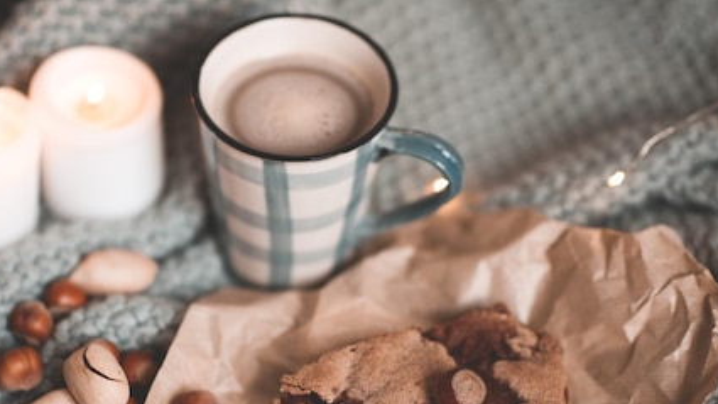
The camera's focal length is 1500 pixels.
The beige nut at (115, 272) — how long is it?
41 millimeters.
Compared to 250 millimeters, is the ceramic mug at (304, 146) wider?
No.
Tell me the width of the beige nut at (115, 272) in the real world.
20 millimeters.
Measure the ceramic mug at (304, 146) to the beige nut at (115, 272), straight line.
105 millimeters.
